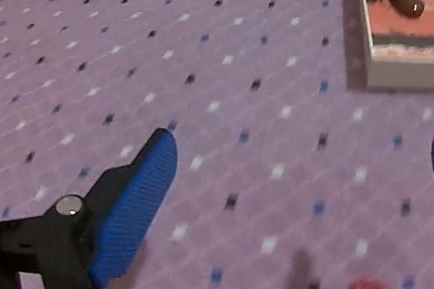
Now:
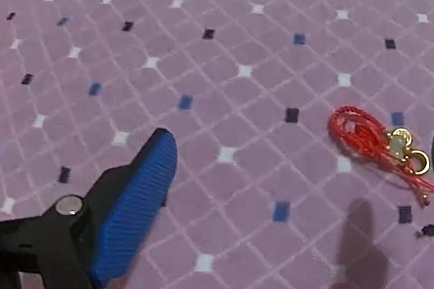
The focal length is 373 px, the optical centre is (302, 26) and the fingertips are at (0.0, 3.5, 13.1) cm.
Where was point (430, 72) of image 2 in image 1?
out of view
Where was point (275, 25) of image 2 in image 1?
[295, 191]
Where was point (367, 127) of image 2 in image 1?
out of view
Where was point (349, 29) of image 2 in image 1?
[367, 193]
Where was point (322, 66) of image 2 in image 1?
[340, 236]
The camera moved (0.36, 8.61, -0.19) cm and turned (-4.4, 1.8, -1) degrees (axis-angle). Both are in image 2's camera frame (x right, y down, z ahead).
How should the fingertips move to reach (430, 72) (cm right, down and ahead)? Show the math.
In image 1: out of view, so can't triangulate
Depth: about 20.1 cm
Right of the camera: about 7.3 cm
Down from the camera: about 2.6 cm
From the fingertips = (right, down, depth) - fingertips = (7.3, 2.6, 20.1) - (0.0, 3.5, 13.1) = (7.3, -0.9, 7.0) cm
Between the fingers? no
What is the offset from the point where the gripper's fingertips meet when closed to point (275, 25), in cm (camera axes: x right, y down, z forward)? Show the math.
In image 1: (295, 191)
Lens distortion: too large to triangulate
Depth: about 22.4 cm
Right of the camera = (x - centre x) * depth / focal length = (275 - 302) * 22.4 / 373 = -1.6 cm
Down from the camera = (y - centre y) * depth / focal length = (25 - 26) * 22.4 / 373 = -0.1 cm
From the fingertips = (right, down, depth) - fingertips = (-1.6, -0.1, 22.4) - (0.0, 3.5, 13.1) = (-1.6, -3.6, 9.3) cm
Between the fingers? no
